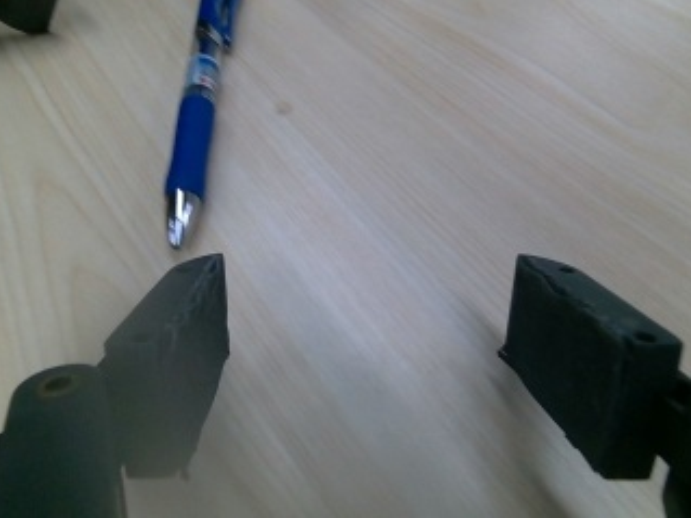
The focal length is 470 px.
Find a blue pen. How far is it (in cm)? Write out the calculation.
Pixel: (185, 189)
Endpoints: (177, 118), (214, 124)
Apparent size = √((214 − 177)² + (124 − 118)²) = 37 px
Real size ≈ 1.1 cm
Distance = focal length × real size ÷ apparent size = 470 × 1.1 ÷ 37 = 14.0 cm
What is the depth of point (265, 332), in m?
0.12
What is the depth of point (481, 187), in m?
0.14
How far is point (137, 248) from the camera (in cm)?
13.5
